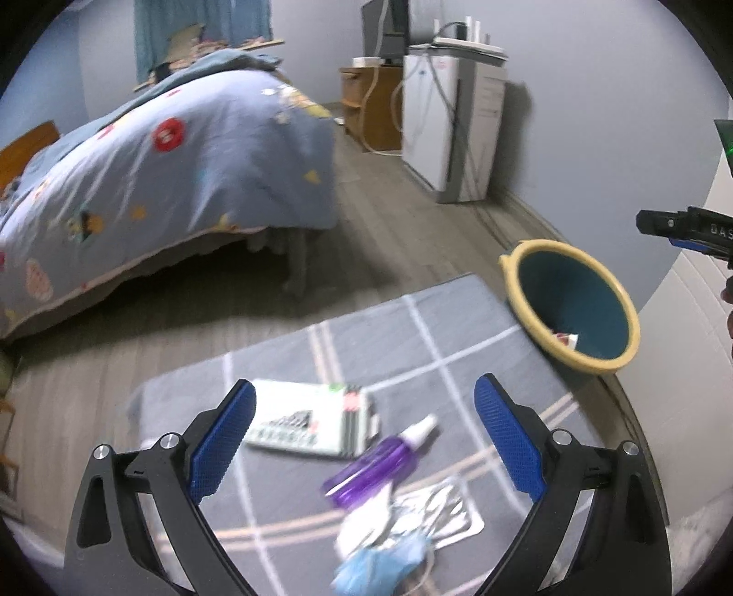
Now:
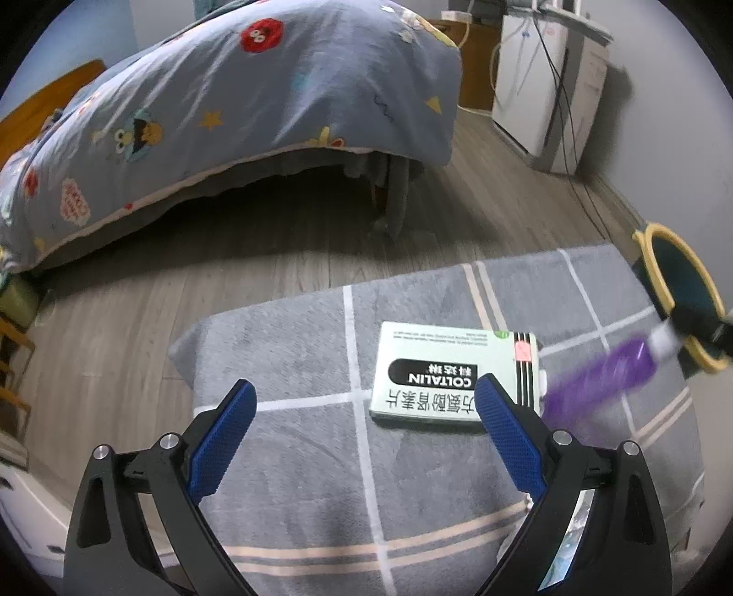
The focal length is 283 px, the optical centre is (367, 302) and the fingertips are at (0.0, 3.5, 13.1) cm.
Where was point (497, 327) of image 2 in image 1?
[332, 376]
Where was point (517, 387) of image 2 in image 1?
[345, 433]
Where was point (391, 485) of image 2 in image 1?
[259, 488]
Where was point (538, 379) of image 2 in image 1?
[367, 424]
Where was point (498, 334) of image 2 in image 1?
[332, 387]
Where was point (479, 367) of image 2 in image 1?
[314, 412]
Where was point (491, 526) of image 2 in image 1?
[330, 519]
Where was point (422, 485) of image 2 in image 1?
[280, 489]
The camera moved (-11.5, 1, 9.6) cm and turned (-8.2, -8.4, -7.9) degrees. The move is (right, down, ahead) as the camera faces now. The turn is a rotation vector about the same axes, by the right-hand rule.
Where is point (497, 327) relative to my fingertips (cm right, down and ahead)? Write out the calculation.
Same point in image 1: (332, 376)
Lens distortion: too large to triangulate
Depth ≈ 22.7 cm
Right of the camera ≈ 11.3 cm
Down from the camera ≈ 2.2 cm
Offset = (right, down, depth) - fingertips = (11.3, 2.2, 22.7) - (0.0, 3.5, 13.1) = (11.3, -1.3, 9.6) cm
Between the fingers? no
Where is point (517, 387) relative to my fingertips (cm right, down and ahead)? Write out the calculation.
Same point in image 1: (345, 433)
Lens distortion: too large to triangulate
Depth ≈ 18.0 cm
Right of the camera ≈ 11.1 cm
Down from the camera ≈ 6.2 cm
Offset = (right, down, depth) - fingertips = (11.1, 6.2, 18.0) - (0.0, 3.5, 13.1) = (11.1, 2.7, 4.9) cm
Between the fingers? no
